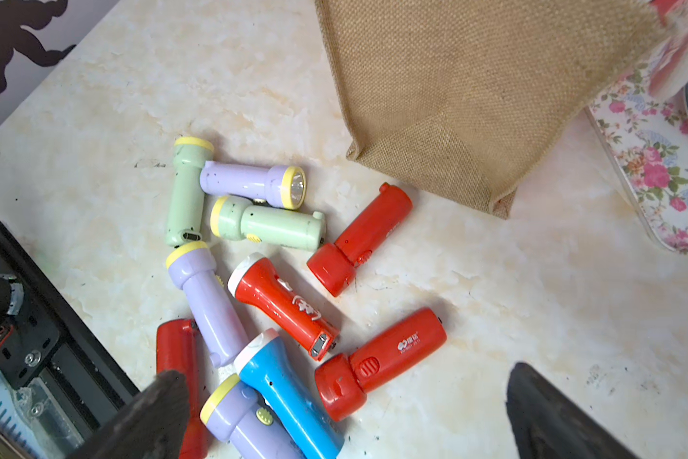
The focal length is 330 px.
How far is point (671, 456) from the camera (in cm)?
26.8
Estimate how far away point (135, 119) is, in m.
0.471
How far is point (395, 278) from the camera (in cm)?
34.6
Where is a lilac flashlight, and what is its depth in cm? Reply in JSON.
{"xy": [276, 185], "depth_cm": 35.3}
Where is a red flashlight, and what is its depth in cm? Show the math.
Location: (350, 377)
Edge pixels: (321, 399), (439, 319)
Apparent size = √((439 − 321)² + (399 − 319)²) = 143 px
Real size ≈ 12.2 cm
Depth = focal length × real size / apparent size = 330 × 12.2 / 143 = 28.2 cm
